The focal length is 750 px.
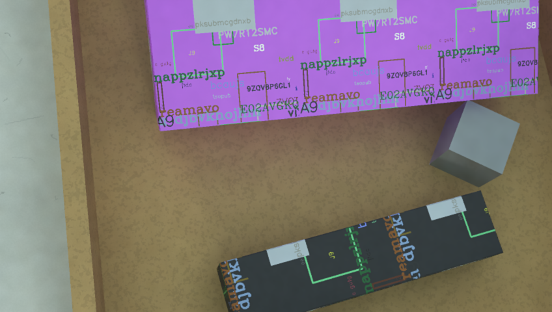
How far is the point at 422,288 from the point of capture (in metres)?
0.56

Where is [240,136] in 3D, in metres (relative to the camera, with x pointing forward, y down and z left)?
(0.567, -0.015, 0.027)

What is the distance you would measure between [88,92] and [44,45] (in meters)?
0.05

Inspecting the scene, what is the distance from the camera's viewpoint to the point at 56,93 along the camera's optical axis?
482 mm

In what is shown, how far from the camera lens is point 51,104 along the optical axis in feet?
1.83

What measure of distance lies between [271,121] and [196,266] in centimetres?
12.5

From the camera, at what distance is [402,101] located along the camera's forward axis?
21.04 inches

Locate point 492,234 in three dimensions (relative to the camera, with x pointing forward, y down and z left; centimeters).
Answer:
(53.6, 5.7, -15.5)

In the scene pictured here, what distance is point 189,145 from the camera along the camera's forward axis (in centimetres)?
56.0

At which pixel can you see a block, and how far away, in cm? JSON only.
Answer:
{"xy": [474, 143], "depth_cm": 54.5}

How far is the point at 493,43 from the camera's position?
21.20 inches

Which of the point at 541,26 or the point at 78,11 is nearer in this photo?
the point at 78,11

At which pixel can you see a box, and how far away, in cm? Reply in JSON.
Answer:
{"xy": [361, 258], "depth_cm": 51.8}

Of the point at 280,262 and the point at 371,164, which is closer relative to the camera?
the point at 280,262

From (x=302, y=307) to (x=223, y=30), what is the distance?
19.4cm

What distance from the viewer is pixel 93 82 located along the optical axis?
0.56 meters

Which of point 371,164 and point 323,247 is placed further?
point 371,164

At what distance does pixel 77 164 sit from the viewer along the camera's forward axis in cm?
47.2

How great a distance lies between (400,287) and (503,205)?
10.7cm
